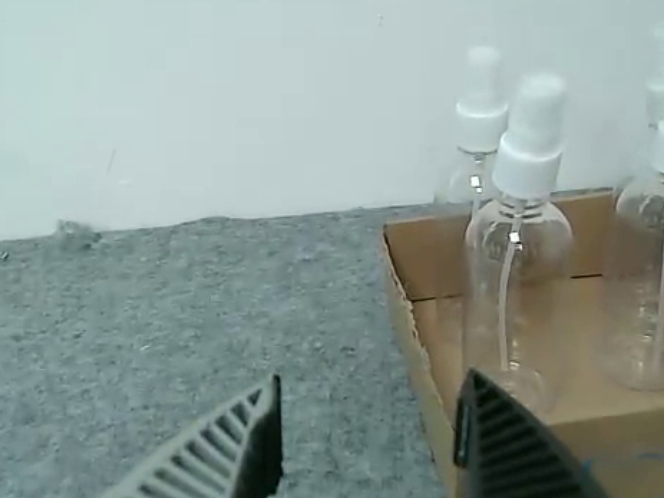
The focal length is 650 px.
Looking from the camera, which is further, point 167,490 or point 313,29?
point 313,29

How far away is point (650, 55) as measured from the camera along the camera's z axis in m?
0.431

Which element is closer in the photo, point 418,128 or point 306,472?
point 306,472

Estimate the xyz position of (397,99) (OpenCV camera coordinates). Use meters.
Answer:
(0.047, -0.105, 0.464)

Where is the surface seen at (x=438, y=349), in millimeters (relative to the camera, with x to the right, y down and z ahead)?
(61, 58, 368)

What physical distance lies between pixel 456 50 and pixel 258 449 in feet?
1.264

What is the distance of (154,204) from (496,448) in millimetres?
459

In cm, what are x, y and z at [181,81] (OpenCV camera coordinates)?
(-10.6, -11.8, 46.6)

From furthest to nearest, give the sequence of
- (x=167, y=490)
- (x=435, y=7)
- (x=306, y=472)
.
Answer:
(x=435, y=7) → (x=306, y=472) → (x=167, y=490)

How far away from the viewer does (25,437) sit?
1.119 ft

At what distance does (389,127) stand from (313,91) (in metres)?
0.060

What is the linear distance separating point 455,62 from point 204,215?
22.6 centimetres

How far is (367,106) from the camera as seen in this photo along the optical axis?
468 mm

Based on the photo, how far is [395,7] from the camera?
0.429m

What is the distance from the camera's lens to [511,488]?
0.089 meters

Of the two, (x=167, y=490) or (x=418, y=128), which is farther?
(x=418, y=128)

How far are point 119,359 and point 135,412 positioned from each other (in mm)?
48

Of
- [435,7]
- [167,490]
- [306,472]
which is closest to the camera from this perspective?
[167,490]

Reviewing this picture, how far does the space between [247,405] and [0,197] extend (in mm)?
481

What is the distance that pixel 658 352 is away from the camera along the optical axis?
32.4 cm

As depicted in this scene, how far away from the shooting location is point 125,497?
0.091 meters

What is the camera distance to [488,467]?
9.6cm

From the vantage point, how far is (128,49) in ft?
1.493
